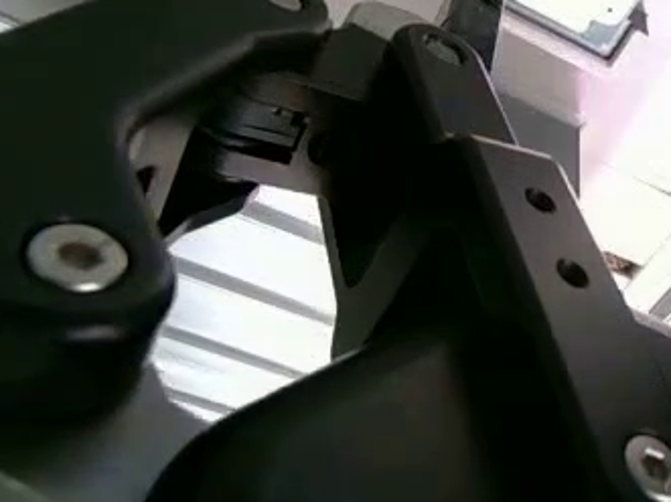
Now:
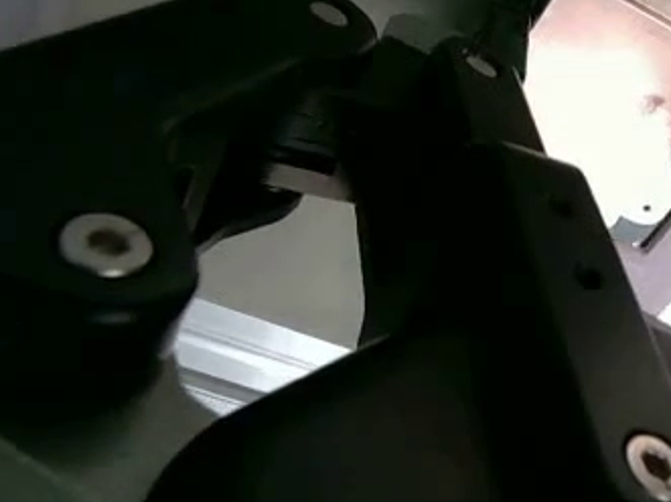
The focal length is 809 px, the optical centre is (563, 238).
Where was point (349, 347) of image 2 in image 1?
hidden
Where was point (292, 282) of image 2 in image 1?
hidden
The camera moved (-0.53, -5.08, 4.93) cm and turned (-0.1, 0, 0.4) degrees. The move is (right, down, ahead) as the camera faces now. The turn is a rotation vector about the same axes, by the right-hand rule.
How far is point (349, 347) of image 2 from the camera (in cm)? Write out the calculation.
In image 1: hidden, so can't triangulate
Depth by eye: about 20.9 cm
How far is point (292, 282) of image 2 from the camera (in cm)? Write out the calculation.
In image 1: hidden, so can't triangulate
Depth by eye: about 19.2 cm
